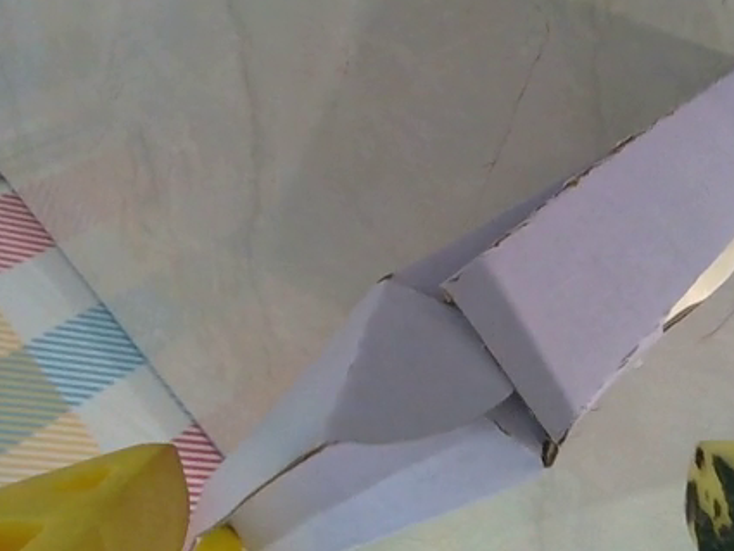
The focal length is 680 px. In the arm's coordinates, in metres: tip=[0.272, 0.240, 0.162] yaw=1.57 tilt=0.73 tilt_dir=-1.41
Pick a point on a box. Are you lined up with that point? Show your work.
Box: at (456, 379)
Spot straight below the gripper: (517, 395)
Offset right in the picture ≈ -0.005 m
Offset up in the picture ≈ 0.007 m
Picture right, in the arm's axes = (cos(yaw), sin(yaw)) = (cos(1.57), sin(1.57)) = (0.001, 1.000)
Picture up, in the arm's axes = (-sin(yaw), cos(yaw)) = (-1.000, 0.001)
Move = offset right * picture right + offset up * picture up = -0.005 * (0.001, 1.000) + 0.007 * (-1.000, 0.001) = (-0.007, -0.005) m
Target = tip + move = (0.272, 0.240) + (-0.007, -0.005) = (0.265, 0.235) m
Length of the move = sqrt((-0.007)^2 + (-0.005)^2) = 0.009 m
Lined up (within 0.02 m)? 0.009 < 0.02, so yes
